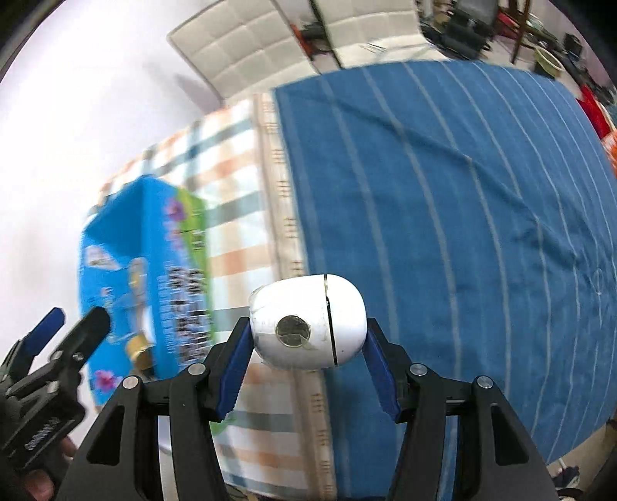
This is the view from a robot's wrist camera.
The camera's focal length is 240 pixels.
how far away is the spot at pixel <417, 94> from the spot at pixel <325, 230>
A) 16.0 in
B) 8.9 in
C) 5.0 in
B
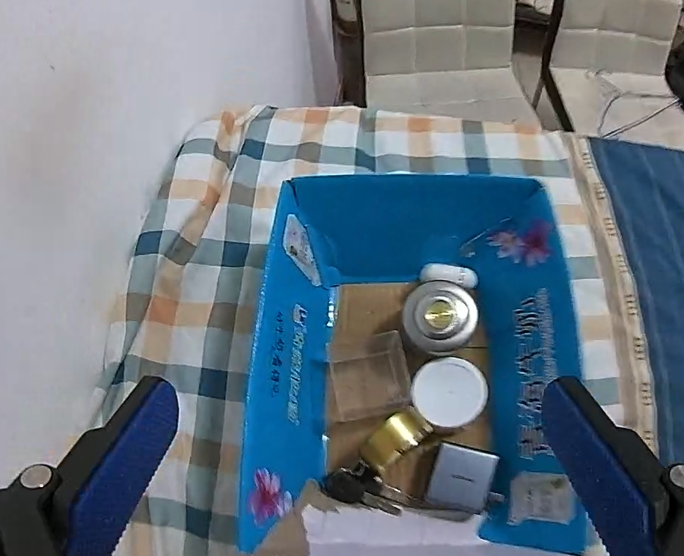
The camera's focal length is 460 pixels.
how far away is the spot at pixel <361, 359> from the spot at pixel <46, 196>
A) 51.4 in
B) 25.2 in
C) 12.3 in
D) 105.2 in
C
